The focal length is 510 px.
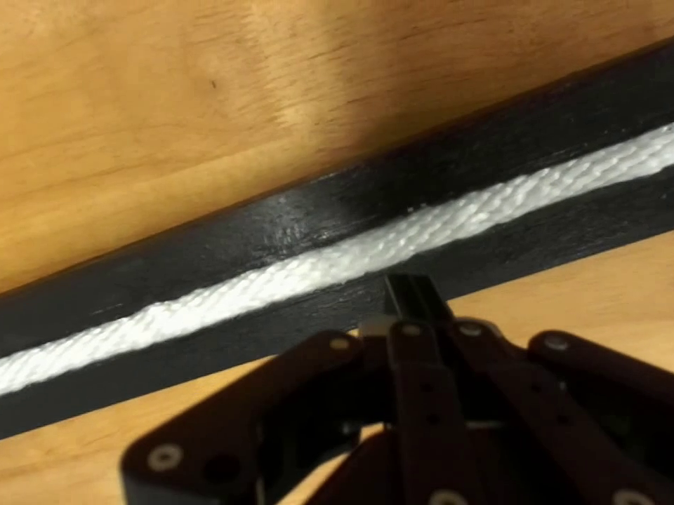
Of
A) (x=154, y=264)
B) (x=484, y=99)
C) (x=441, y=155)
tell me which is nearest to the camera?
(x=441, y=155)

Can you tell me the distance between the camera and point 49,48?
0.235 meters

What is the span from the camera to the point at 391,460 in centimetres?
8.6

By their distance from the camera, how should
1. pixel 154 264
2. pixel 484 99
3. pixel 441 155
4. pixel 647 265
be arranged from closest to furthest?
pixel 441 155 < pixel 154 264 < pixel 484 99 < pixel 647 265

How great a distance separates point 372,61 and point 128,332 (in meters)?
0.161

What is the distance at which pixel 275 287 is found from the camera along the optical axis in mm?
208

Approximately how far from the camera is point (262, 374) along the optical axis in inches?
4.24

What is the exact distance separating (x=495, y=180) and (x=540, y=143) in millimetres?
20

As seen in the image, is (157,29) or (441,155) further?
(157,29)

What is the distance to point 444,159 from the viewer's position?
192mm

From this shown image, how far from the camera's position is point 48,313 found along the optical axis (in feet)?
0.737

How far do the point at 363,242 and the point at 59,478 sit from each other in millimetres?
287

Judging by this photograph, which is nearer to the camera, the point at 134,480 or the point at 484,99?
the point at 134,480

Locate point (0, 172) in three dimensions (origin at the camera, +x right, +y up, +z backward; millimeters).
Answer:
(-172, 41, -259)

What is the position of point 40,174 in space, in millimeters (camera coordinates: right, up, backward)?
(-151, 40, -258)

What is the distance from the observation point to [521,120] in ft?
0.611

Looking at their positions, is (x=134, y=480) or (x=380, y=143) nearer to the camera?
(x=134, y=480)

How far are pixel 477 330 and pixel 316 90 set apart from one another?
5.87 inches

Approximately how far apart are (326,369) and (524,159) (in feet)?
0.404

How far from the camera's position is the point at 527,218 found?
0.199m

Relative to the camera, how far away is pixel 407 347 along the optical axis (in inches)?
4.75

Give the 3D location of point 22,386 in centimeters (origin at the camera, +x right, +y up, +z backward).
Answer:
(-14.7, -6.3, -23.6)

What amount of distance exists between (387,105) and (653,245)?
148 mm
